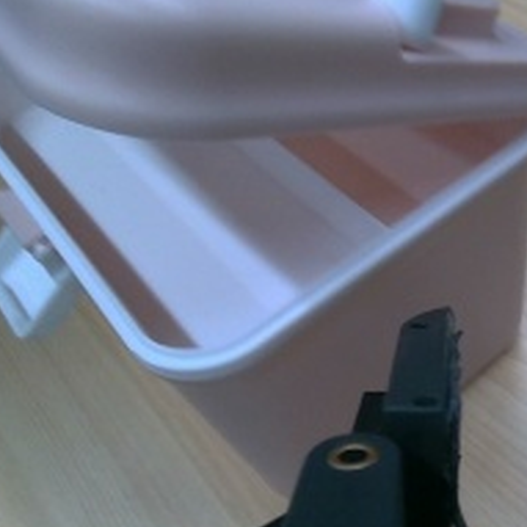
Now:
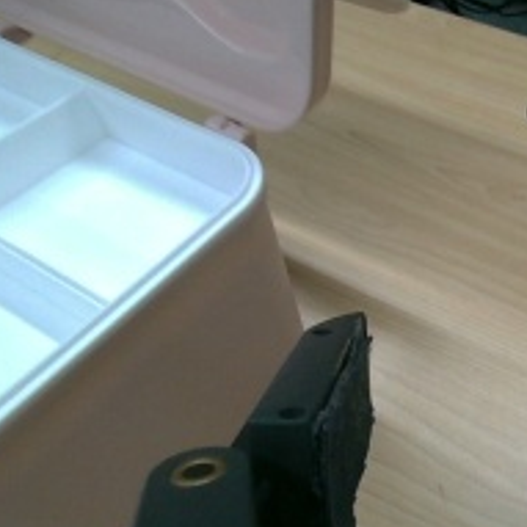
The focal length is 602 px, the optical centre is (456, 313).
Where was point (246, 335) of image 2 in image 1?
[486, 284]
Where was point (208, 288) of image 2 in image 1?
[475, 230]
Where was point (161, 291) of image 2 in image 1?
[443, 223]
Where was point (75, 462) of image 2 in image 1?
[334, 371]
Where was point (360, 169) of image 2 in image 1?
out of view
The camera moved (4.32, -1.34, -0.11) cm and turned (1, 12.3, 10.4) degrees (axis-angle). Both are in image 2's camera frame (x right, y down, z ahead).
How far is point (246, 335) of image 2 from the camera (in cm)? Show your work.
In image 1: (486, 284)
Lens distortion: small
Without the rotation = (486, 284) rotated by (-1, -12.3, -10.4) degrees = (352, 301)
Parallax in x = 352 - 246 = 106 px
Pixels from centre = 352 - 456 = -104 px
Depth = (focal length · move right - pixels from centre · move ahead) / parallax = (602 · 4.32 - (-104) · (-0.11)) / 106 = (2600.64 - 11.44) / 106 = 2589.2 / 106 = 24.4 cm
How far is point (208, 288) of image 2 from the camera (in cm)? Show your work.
In image 1: (475, 230)
Lens distortion: small
Without the rotation = (475, 230) rotated by (-1, -12.3, -10.4) degrees = (331, 249)
Parallax in x = 331 - 208 = 123 px
Pixels from centre = 331 - 456 = -125 px
Depth = (focal length · move right - pixels from centre · move ahead) / parallax = (602 · 4.32 - (-125) · (-0.11)) / 123 = (2600.64 - 13.75) / 123 = 2586.89 / 123 = 21.0 cm
